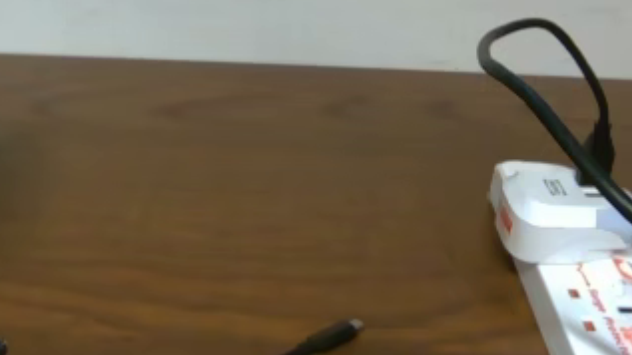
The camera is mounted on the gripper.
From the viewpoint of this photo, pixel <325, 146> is 47.7cm away.
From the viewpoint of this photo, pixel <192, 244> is 37.9cm away.
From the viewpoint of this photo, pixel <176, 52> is 60.5cm away.
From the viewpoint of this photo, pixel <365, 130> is 50.0cm away.
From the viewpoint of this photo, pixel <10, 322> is 32.4cm away.
